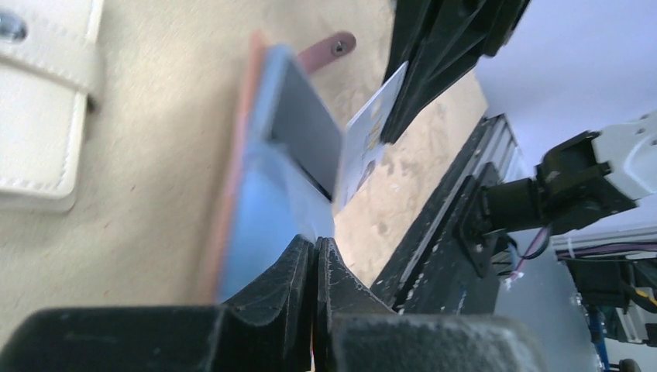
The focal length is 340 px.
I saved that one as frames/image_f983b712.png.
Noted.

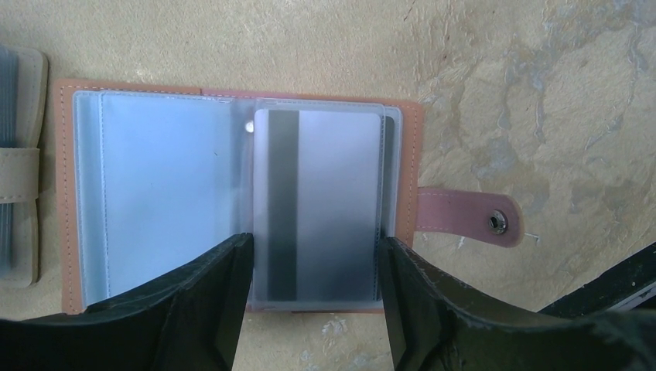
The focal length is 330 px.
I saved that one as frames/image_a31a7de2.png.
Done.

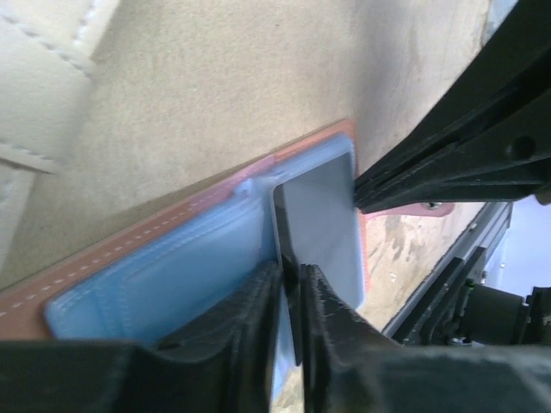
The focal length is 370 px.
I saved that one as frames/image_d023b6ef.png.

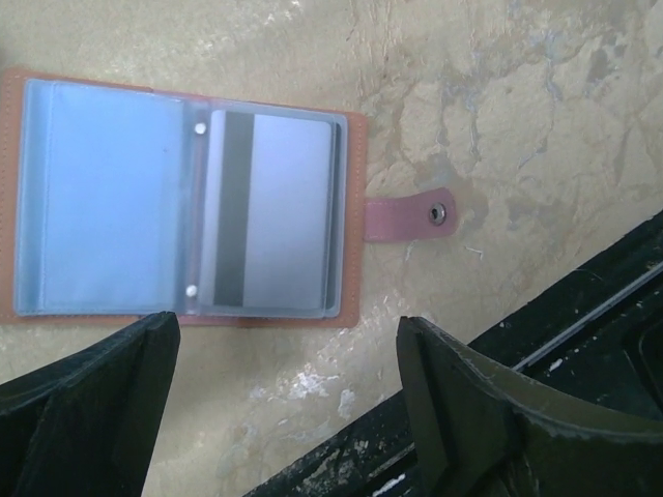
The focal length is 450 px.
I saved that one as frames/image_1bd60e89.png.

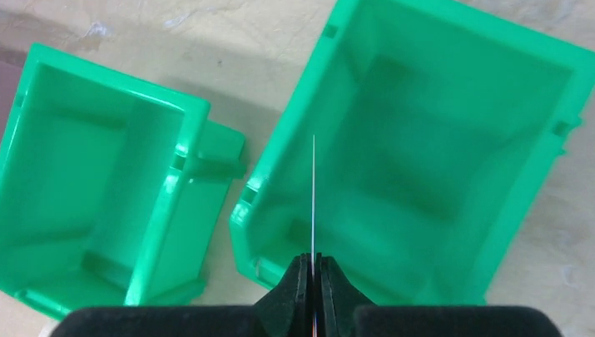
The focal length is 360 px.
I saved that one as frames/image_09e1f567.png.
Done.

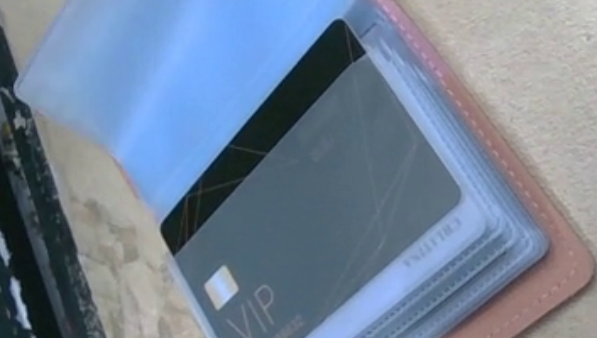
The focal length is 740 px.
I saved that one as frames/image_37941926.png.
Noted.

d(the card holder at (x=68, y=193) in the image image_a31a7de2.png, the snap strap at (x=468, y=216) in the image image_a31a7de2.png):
18.1 centimeters
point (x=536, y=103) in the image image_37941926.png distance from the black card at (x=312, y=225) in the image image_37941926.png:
6.2 centimeters
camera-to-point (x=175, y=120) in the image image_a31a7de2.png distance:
14.1 centimeters
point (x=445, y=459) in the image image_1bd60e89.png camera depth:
10.1 centimeters
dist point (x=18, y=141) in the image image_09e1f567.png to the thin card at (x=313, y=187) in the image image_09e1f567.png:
17.5 centimeters
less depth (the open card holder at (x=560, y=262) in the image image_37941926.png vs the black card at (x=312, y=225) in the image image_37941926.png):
the open card holder
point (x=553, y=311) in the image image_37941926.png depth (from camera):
16.1 centimeters
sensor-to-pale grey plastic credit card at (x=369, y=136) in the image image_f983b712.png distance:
18.3 centimeters
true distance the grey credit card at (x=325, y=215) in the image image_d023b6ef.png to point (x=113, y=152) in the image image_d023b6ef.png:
9.4 centimeters
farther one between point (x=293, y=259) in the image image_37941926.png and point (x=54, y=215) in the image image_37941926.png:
point (x=54, y=215) in the image image_37941926.png
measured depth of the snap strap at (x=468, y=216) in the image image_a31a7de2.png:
15.2 centimeters
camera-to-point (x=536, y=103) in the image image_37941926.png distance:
16.2 centimeters
